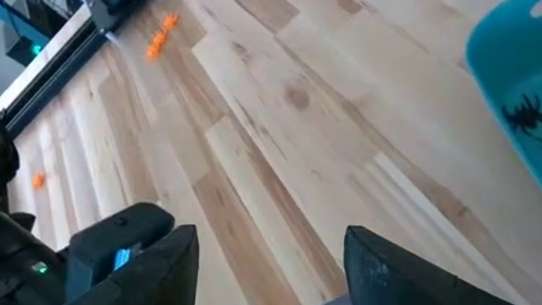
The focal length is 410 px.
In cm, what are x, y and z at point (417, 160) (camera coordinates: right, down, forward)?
(11.9, 0.7, 34.5)

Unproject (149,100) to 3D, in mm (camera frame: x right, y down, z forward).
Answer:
(-172, -74, 569)

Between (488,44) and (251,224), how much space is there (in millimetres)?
244

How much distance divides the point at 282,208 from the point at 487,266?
0.564 feet

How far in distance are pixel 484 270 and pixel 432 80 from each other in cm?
16.5

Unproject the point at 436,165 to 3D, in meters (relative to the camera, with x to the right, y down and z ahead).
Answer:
(0.131, 0.011, 0.335)

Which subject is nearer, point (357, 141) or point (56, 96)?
point (357, 141)

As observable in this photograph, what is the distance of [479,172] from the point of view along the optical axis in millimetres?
318

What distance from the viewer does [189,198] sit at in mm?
453

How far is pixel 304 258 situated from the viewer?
35.5 cm

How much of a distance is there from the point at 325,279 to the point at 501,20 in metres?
0.225

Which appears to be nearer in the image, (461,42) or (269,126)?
(461,42)

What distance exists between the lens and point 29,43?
1935 millimetres

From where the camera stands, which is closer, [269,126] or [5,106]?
[269,126]

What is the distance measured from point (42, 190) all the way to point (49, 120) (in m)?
0.148

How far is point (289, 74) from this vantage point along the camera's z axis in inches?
17.96

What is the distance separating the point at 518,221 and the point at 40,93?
0.753 metres

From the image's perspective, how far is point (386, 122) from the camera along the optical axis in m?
0.373

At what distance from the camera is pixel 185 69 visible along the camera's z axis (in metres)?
0.556

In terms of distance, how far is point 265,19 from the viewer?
0.515 meters

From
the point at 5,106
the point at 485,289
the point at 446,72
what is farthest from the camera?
the point at 5,106

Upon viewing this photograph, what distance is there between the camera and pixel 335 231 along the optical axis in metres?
0.352

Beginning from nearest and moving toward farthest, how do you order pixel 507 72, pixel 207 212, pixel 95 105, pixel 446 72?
pixel 507 72 < pixel 446 72 < pixel 207 212 < pixel 95 105
